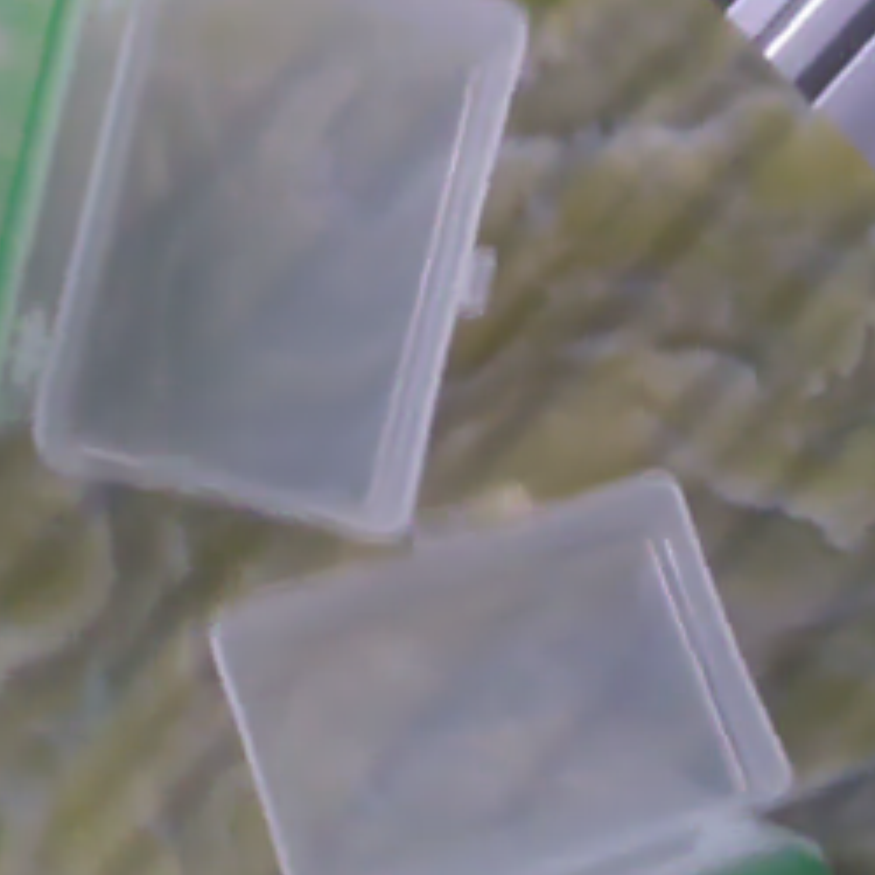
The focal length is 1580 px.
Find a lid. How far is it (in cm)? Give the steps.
Pixel: (495, 701)
Edges: (262, 794), (737, 648)
Size in the image = sqrt((737 - 262)^2 + (794 - 648)^2) = 497 px
Real size: about 16.0 cm
Depth = focal length * real size / size in the image = 1580 * 16.0 / 497 = 50.9 cm
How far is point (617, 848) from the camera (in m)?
0.510
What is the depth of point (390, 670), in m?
0.498
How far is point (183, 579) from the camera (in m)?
0.488
